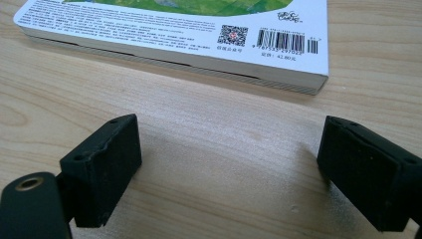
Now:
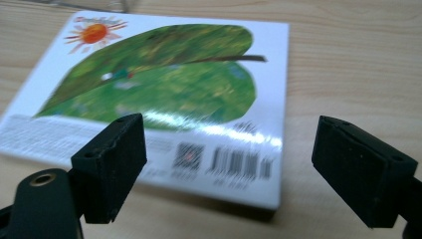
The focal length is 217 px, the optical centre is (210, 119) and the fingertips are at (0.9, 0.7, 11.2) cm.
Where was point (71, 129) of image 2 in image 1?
[107, 12]
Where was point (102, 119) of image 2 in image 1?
[138, 6]
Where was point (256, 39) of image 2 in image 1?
out of view
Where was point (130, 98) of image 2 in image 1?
out of view
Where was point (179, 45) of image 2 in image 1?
out of view
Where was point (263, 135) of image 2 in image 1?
[307, 21]
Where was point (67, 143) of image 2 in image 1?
[103, 22]
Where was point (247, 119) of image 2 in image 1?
[289, 9]
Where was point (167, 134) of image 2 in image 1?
[209, 18]
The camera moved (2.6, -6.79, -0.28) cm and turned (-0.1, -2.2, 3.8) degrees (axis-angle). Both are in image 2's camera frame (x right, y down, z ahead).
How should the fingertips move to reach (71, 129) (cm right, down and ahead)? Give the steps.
Same point in image 1: (107, 12)
Lens distortion: small
With the camera's turn undone = (107, 12) rotated by (0.1, 2.2, -3.8) degrees = (110, 20)
Disparity in y = 20 − 129 = -109 px
Pixels from centre = 20 − 119 = -99 px
Depth = (focal length × move down − pixels from centre × move ahead) ÷ disparity = (217 × (-6.79) − (-99) × (-0.28)) ÷ (-109) = (-1473.43 − 27.72) ÷ (-109) = -1501.15 ÷ (-109) = 13.8 cm
Right of the camera ≈ -9.0 cm
Down from the camera ≈ 0.7 cm
Offset = (right, down, depth) − fingertips = (-9.0, 0.7, 13.8) − (0.9, 0.7, 11.2) = (-9.9, 0.0, 2.6) cm
Between the fingers? no
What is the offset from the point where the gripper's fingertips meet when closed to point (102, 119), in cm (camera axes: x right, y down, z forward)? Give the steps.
Same point in image 1: (138, 6)
Lens distortion: small
With the camera's turn undone = (138, 6) rotated by (0.1, 2.2, -3.8) degrees = (140, 12)
Disparity in y = 12 − 119 = -107 px
Pixels from centre = 12 − 119 = -107 px
Depth = (focal length × move down − pixels from centre × move ahead) ÷ disparity = (217 × (-6.79) − (-107) × (-0.28)) ÷ (-107) = (-1473.43 − 29.96) ÷ (-107) = -1503.39 ÷ (-107) = 14.1 cm
Right of the camera = (x − centre x) × depth ÷ focal length = (102 − 210) × 14.1 ÷ 217 = -7.0 cm
Down from the camera = (y − centre y) × depth ÷ focal length = (119 − 119) × 14.1 ÷ 217 = 0.0 cm
Offset = (right, down, depth) − fingertips = (-7.0, 0.0, 14.1) − (0.9, 0.7, 11.2) = (-7.9, -0.7, 2.9) cm
Between the fingers? no
